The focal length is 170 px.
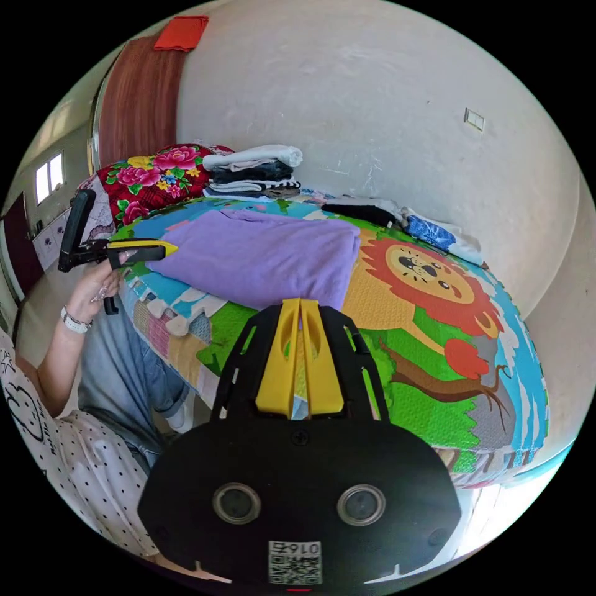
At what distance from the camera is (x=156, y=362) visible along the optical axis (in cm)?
41.0

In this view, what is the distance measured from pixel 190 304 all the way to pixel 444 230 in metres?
0.806

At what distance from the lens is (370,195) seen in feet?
2.545

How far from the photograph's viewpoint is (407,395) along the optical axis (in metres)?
0.145

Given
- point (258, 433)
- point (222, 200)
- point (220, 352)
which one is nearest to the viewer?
point (258, 433)

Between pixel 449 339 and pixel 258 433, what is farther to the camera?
pixel 449 339

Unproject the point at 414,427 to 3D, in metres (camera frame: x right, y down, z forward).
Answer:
(0.110, 0.120, 0.120)

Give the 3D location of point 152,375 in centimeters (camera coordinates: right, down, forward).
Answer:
(-44.5, 22.0, 38.4)

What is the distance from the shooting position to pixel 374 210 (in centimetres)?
54.8

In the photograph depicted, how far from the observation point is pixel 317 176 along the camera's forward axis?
0.818 meters

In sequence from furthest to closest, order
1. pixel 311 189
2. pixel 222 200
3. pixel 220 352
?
pixel 311 189 → pixel 222 200 → pixel 220 352

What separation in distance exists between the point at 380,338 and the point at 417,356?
53 mm

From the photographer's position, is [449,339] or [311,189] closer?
[449,339]

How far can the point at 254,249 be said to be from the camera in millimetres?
258

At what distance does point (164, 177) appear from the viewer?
20.91 inches

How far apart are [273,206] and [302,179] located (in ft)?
1.452

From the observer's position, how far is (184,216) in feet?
1.616

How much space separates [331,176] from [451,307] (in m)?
0.880

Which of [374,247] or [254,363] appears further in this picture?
[374,247]

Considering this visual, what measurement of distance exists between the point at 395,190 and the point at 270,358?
39.20 inches

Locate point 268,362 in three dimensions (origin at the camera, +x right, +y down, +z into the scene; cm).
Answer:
(-1.4, 2.7, 7.5)

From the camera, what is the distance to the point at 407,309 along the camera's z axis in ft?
0.794

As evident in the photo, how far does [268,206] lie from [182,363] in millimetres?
603
